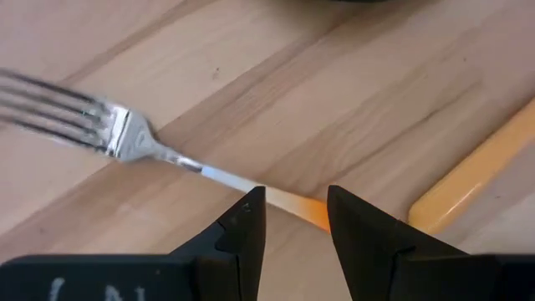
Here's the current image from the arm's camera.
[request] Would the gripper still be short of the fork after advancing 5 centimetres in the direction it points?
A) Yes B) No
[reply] B
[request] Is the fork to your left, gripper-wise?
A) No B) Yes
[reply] B
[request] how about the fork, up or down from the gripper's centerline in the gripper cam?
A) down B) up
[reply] B
